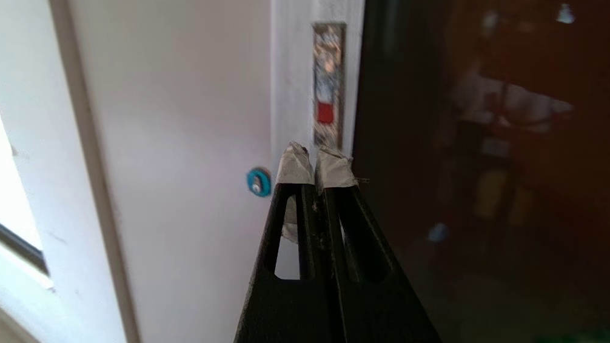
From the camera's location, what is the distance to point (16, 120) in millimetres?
1001

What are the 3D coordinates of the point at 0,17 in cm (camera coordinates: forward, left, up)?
(86.4, 71.6, 36.2)

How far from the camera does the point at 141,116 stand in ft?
2.444

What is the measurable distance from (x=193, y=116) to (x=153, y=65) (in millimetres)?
120

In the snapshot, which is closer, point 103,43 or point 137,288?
point 103,43

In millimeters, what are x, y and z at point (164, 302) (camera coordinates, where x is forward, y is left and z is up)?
(967, 358, -333)

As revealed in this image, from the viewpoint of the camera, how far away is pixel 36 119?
934mm

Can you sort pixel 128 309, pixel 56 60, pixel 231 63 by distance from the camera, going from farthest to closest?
pixel 128 309
pixel 56 60
pixel 231 63

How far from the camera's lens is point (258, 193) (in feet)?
2.105

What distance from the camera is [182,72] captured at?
645mm

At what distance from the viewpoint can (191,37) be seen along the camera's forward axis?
60.6 cm

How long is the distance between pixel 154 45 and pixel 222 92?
0.538 feet

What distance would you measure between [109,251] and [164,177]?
0.367 m

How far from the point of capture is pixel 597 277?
35.5cm

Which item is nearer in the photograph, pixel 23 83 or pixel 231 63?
pixel 231 63

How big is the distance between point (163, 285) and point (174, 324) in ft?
0.408

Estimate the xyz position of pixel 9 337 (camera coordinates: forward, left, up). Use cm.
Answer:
(182.2, 147.4, -82.7)

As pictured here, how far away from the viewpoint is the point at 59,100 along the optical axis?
0.837 metres

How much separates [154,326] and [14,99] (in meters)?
0.715

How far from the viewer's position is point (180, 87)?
0.660 meters

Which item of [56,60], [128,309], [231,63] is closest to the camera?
[231,63]

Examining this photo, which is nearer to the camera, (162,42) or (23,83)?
(162,42)

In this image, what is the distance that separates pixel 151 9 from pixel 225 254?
0.460 meters
